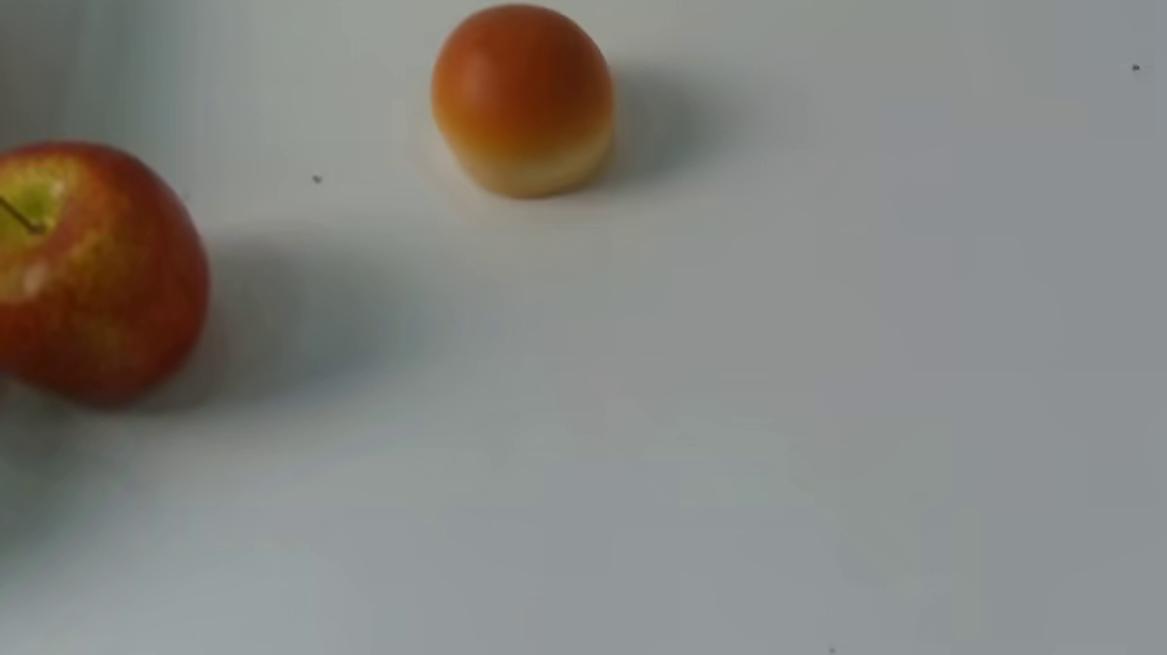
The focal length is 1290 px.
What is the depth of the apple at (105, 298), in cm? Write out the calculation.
Real size ≈ 8.2 cm
Edges: (105, 147), (105, 403)
Size in pixels = 403 − 147 = 256 px
Depth = focal length × real size / size in pixels = 1290 × 8.2 / 256 = 41.3 cm
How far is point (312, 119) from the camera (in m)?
0.504
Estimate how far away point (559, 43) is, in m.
0.457
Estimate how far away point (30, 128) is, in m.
0.504
